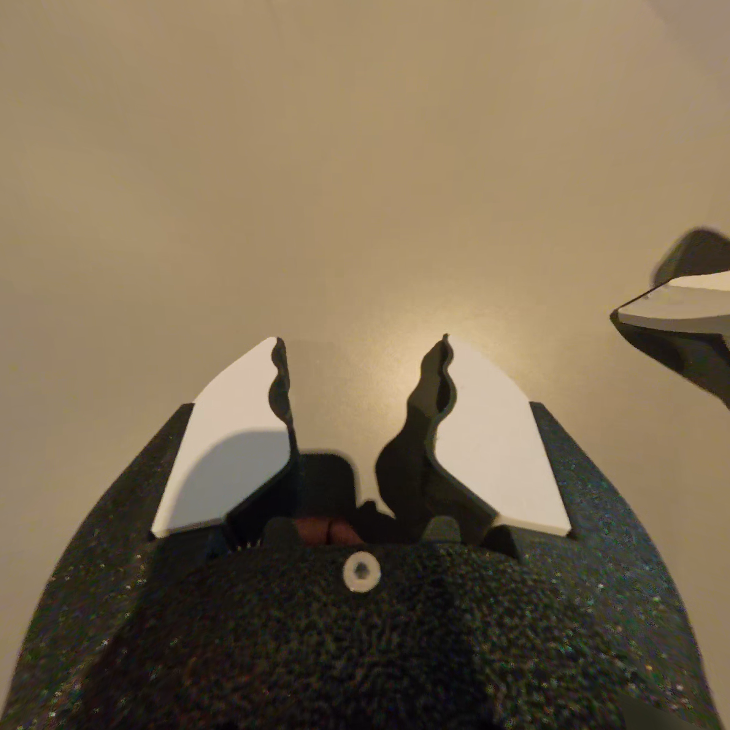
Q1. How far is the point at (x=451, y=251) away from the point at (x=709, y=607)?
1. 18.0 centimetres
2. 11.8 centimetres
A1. 1

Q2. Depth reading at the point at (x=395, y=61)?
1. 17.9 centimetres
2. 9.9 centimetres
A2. 1

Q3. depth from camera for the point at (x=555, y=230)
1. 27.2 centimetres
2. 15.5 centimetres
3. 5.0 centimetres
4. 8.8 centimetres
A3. 2

